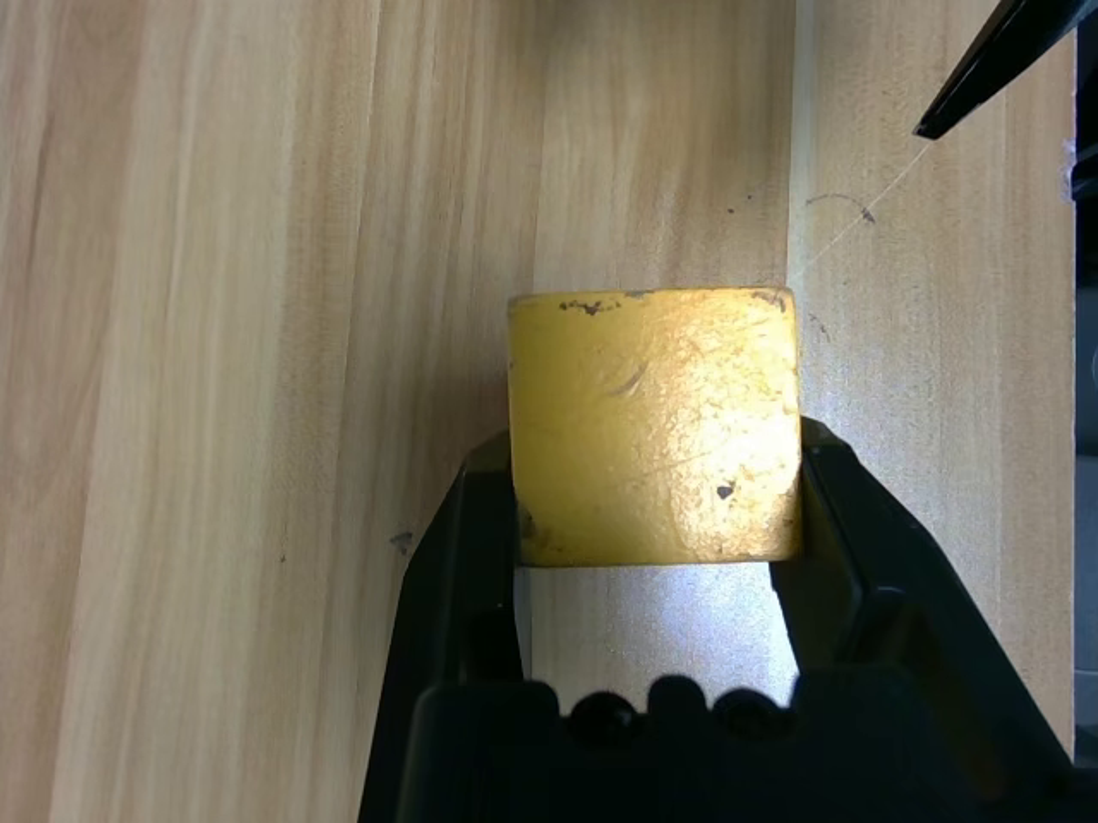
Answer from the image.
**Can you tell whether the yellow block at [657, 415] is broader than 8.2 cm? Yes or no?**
no

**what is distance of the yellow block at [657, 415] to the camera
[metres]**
0.099 m

